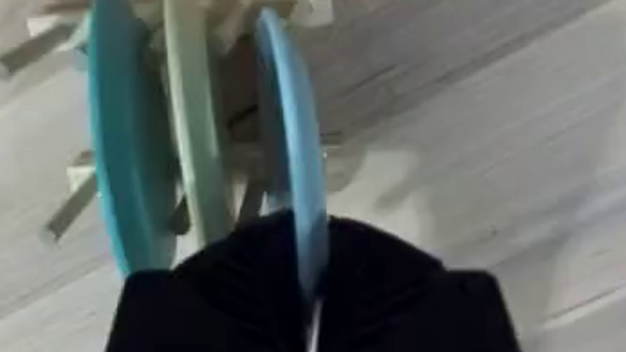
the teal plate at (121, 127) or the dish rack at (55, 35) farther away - The dish rack
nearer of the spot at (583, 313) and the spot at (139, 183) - The spot at (139, 183)
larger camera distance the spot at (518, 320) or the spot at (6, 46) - The spot at (518, 320)
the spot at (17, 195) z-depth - 31.9 centimeters
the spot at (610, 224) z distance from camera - 31.8 centimeters
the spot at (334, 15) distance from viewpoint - 28.1 centimeters
